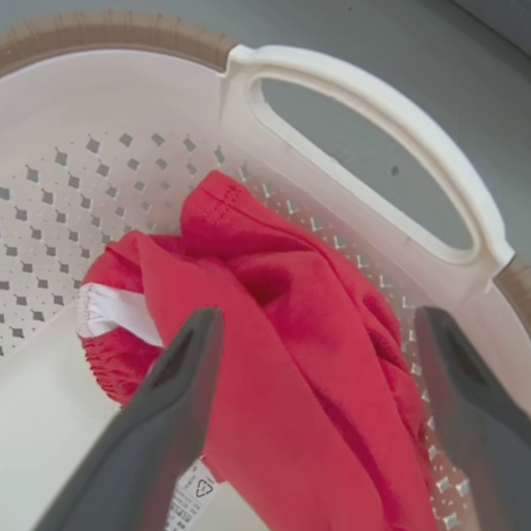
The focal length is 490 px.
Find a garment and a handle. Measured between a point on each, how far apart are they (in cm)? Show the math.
Garment: pixel (314, 434), depth ≈ 13.1 cm
Handle: pixel (305, 68), depth ≈ 15.5 cm
Difference in the image plane ≈ 10.8 cm
Depth difference = 15.5 − 13.1 = 2.4 cm
Distance = √(difference in the image plane² + depth difference²) = √(10.8² + 2.4²) = 11.1 cm
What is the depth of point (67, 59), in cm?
15.7
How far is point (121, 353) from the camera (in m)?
0.200
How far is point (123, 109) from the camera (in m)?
0.181
